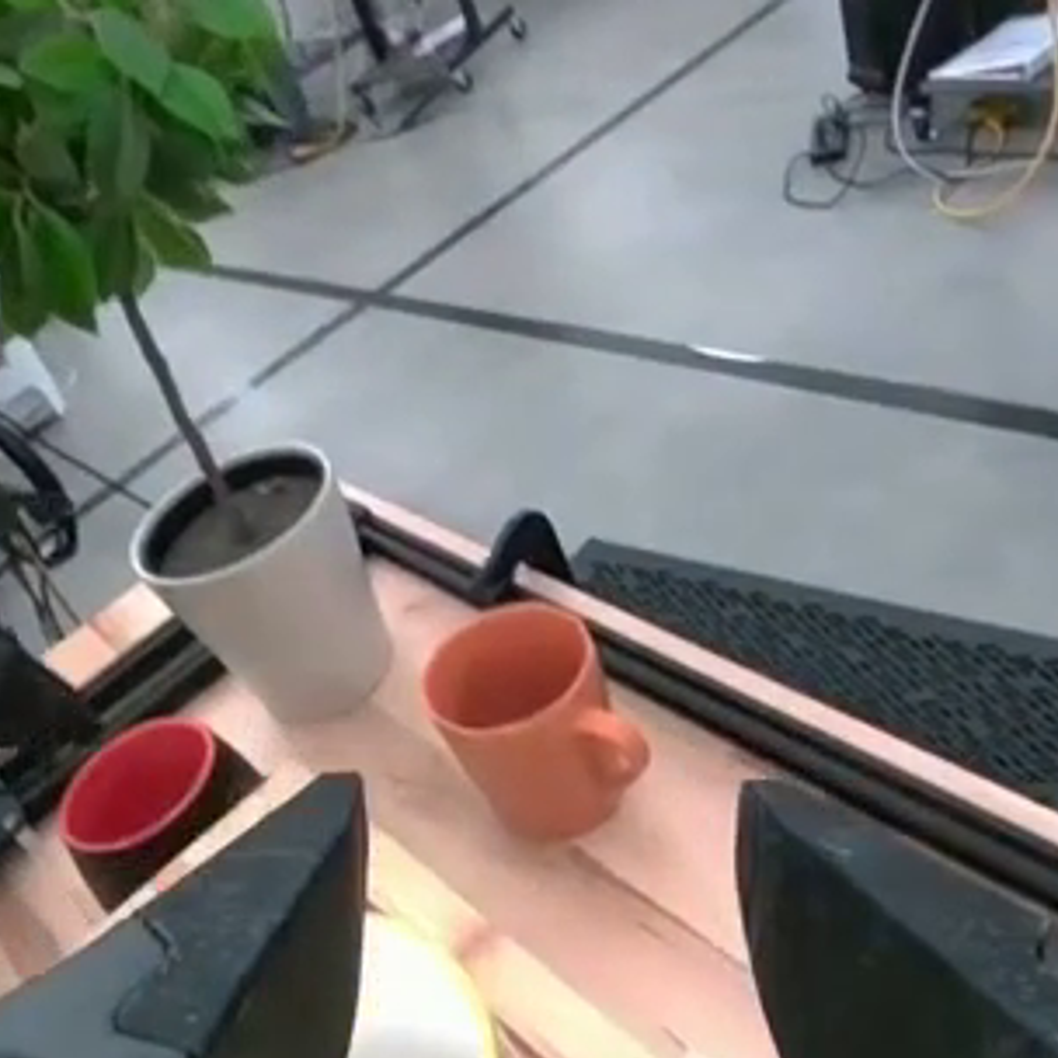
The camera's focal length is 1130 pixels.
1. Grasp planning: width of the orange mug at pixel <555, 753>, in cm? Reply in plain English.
The real width of the orange mug at pixel <555, 753> is roughly 7.9 centimetres.
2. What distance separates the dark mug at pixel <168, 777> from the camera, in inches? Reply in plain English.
The range from the camera to the dark mug at pixel <168, 777> is 23.3 inches.
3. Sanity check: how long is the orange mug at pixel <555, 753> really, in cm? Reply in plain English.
The longest side of the orange mug at pixel <555, 753> is approximately 12.0 centimetres.
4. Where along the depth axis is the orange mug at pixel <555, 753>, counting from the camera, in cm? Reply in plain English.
The orange mug at pixel <555, 753> lies at roughly 53.8 centimetres from the camera.
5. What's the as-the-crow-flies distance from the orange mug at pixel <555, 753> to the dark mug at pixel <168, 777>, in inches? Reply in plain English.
A string stretched from the orange mug at pixel <555, 753> to the dark mug at pixel <168, 777> would measure 8.0 inches.
